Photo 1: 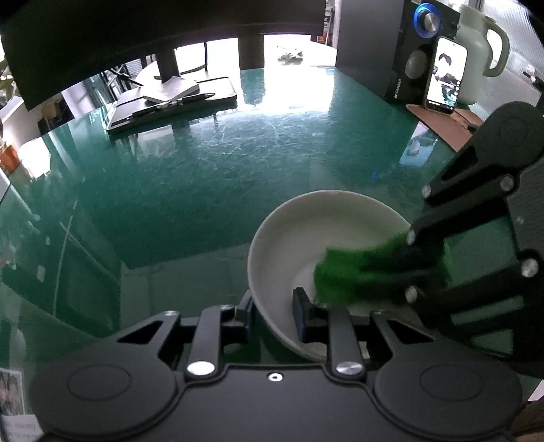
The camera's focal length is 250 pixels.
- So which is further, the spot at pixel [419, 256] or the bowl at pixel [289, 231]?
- The bowl at pixel [289, 231].
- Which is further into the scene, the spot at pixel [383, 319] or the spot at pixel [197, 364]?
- The spot at pixel [383, 319].
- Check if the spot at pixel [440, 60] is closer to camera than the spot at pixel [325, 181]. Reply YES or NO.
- NO.
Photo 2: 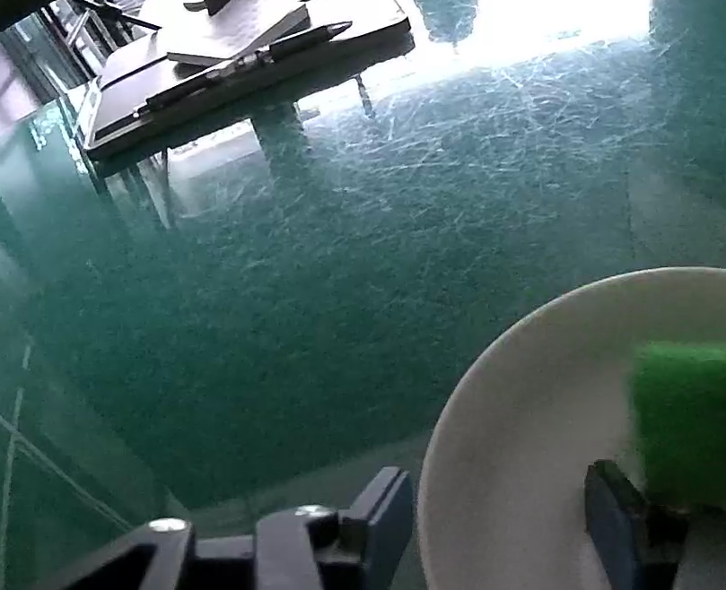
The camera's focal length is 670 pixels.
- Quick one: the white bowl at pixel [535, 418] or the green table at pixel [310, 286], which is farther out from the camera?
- The green table.
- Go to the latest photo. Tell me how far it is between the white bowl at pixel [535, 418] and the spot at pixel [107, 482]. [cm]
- Approx. 16.7cm.
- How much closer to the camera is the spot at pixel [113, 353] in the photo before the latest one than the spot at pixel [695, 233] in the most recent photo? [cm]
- 16.9cm.
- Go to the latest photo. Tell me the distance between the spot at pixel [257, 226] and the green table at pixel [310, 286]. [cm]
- Approx. 5.5cm.
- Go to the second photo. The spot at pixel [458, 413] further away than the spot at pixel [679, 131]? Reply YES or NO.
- NO.
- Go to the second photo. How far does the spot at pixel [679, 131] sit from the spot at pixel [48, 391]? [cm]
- Approx. 30.9cm.
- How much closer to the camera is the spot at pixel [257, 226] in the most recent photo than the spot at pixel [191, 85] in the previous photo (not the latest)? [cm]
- 6.4cm.
